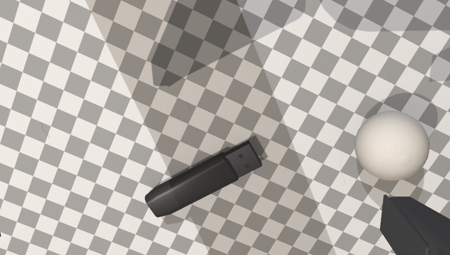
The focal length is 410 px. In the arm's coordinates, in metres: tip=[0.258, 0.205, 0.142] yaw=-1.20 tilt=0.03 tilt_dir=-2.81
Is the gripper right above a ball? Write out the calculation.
Ball: pixel (391, 145)
Spot straight below the gripper: (203, 120)
Offset right in the picture ≈ 0.071 m
Offset up in the picture ≈ -0.003 m
Picture right, in the arm's axes = (cos(yaw), sin(yaw)) = (cos(-1.20), sin(-1.20)) = (0.362, -0.932)
Picture up, in the arm's axes = (-sin(yaw), cos(yaw)) = (0.932, 0.362)
Move = offset right × picture right + offset up × picture up = 0.071 × (0.362, -0.932) + (-0.003) × (0.932, 0.362) = (0.023, -0.067) m
Goal = tip + move = (0.258, 0.205) + (0.023, -0.067) = (0.281, 0.138) m
Distance to move = √(0.023² + (-0.067)²) = 0.071 m
Lined up (within 0.02 m)? 0.071 ≥ 0.02, so no
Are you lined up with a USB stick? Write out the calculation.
USB stick: pixel (202, 179)
Spot straight below the gripper: (203, 120)
Offset right in the picture ≈ -0.001 m
Offset up in the picture ≈ -0.024 m
Picture right, in the arm's axes = (cos(yaw), sin(yaw)) = (cos(-1.20), sin(-1.20)) = (0.362, -0.932)
Picture up, in the arm's axes = (-sin(yaw), cos(yaw)) = (0.932, 0.362)
Move = offset right × picture right + offset up × picture up = -0.001 × (0.362, -0.932) + (-0.024) × (0.932, 0.362) = (-0.023, -0.008) m
Goal = tip + move = (0.258, 0.205) + (-0.023, -0.008) = (0.235, 0.197) m
Distance to move = √((-0.023)² + (-0.008)²) = 0.024 m
Lined up (within 0.02 m)? 0.024 ≥ 0.02, so no
